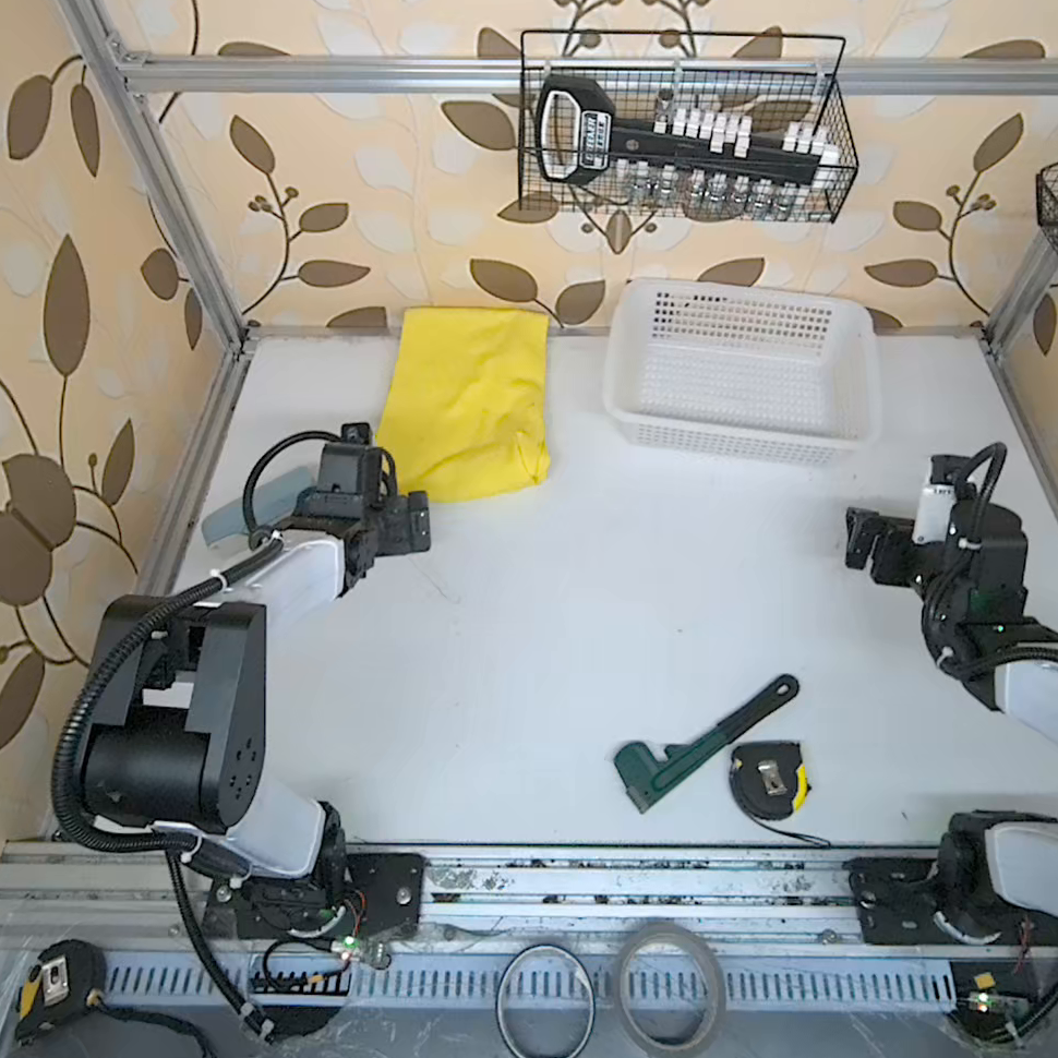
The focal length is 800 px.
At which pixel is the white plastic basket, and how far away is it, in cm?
(719, 368), 118.7 cm
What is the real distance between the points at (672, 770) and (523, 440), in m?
0.426
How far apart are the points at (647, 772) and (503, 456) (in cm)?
41.5
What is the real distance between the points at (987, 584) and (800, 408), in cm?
47.7
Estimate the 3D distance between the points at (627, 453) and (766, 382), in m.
0.238
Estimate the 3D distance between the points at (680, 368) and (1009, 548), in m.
0.582
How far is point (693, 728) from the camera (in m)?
0.855
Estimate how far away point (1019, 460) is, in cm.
109.0
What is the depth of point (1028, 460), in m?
1.086
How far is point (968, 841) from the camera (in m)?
0.679
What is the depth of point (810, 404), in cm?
114.4
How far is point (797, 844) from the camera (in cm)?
79.0
